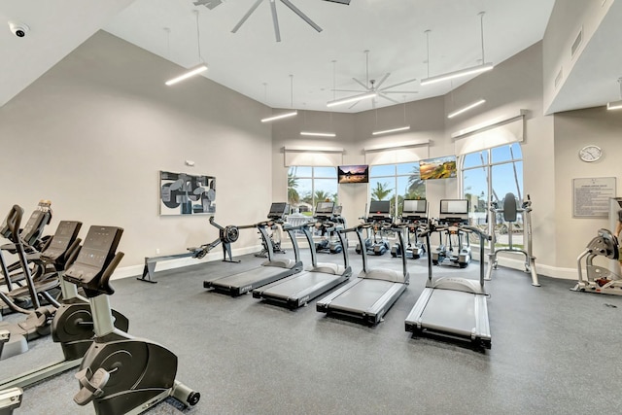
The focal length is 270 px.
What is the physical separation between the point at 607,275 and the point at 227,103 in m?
9.67

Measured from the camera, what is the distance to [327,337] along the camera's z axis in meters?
3.08

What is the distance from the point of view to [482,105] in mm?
7527

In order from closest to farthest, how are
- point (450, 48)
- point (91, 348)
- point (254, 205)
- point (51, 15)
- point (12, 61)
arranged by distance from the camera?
point (91, 348)
point (51, 15)
point (12, 61)
point (450, 48)
point (254, 205)

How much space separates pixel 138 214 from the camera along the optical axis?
6.06m

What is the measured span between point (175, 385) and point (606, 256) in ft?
21.4

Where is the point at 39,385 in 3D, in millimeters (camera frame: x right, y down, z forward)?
(-2271, 1487, 2244)

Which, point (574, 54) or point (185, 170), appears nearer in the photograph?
point (574, 54)

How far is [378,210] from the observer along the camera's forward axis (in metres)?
8.33

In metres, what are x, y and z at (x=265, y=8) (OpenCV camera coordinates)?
(-0.85, -3.77, 5.07)

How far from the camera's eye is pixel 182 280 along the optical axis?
5590 millimetres

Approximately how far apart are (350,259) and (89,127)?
6.85 meters

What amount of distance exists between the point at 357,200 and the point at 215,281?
6953mm

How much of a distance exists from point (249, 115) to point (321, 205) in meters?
3.92

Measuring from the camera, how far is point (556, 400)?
2.05m

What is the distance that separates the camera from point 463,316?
322 cm

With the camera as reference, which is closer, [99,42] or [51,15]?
[51,15]

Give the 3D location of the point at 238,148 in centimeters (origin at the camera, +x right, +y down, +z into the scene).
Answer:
(-233, -191, 866)

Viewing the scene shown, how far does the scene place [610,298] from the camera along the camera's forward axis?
432 centimetres

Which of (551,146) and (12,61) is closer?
(12,61)

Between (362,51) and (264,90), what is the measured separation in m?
3.51

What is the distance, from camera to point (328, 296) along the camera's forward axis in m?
3.95

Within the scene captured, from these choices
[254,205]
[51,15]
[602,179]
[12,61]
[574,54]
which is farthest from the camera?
[254,205]
